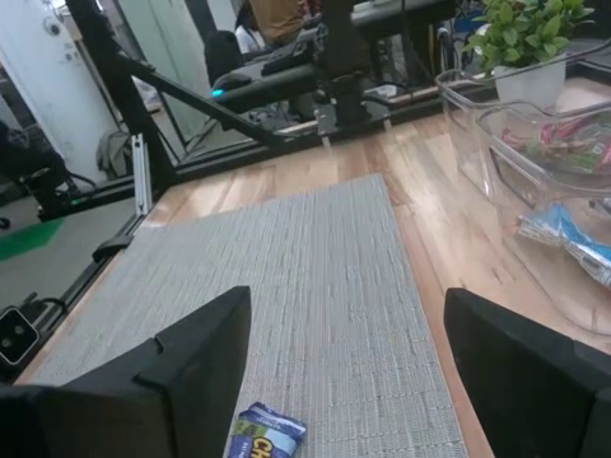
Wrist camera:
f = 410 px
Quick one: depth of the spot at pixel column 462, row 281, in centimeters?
About 32.6 cm.
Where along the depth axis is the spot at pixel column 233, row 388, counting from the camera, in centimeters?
About 9.0 cm.
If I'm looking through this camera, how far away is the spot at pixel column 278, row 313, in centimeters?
About 35.9 cm.
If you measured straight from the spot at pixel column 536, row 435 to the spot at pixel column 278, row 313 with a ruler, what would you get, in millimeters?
About 298 mm.
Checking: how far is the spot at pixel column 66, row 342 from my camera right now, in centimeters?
About 41.5 cm.
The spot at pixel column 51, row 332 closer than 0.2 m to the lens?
No.
